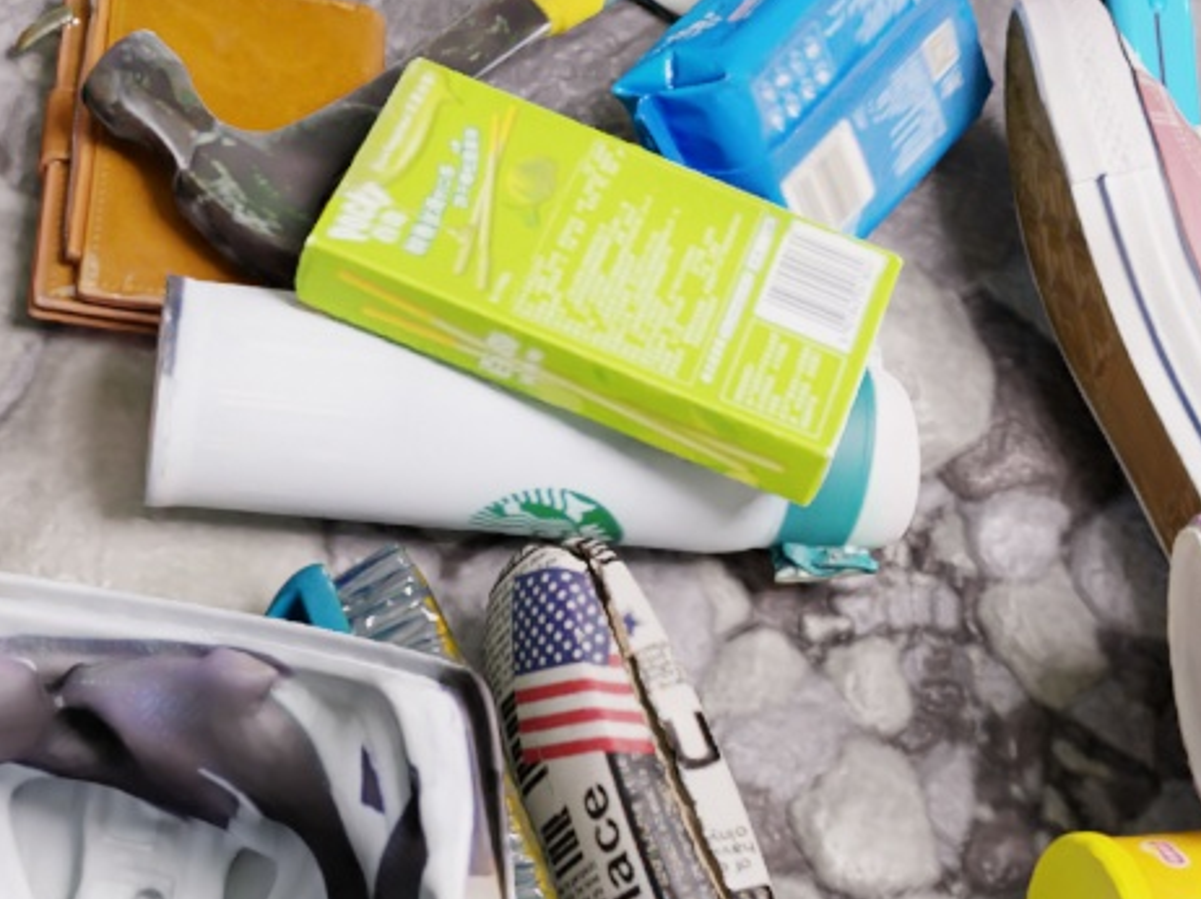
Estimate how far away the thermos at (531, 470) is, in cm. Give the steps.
Edges: (151, 392), (921, 475)
Physical size across the line of sight ≈ 22.7 cm
Size in pixels = √((921 − 151)² + (475 − 392)²) = 774 px
Focal length ≈ 2390 px
Distance from the camera = focal length × physical size / size in pixels = 2390 × 22.7 / 774 = 70.1 cm
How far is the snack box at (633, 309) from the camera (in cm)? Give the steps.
Edges: (342, 175), (859, 389)
Physical size across the line of sight ≈ 15.9 cm
Size in pixels = √((859 − 342)² + (389 − 175)²) = 560 px
Distance from the camera = focal length × physical size / size in pixels = 2390 × 15.9 / 560 = 67.9 cm
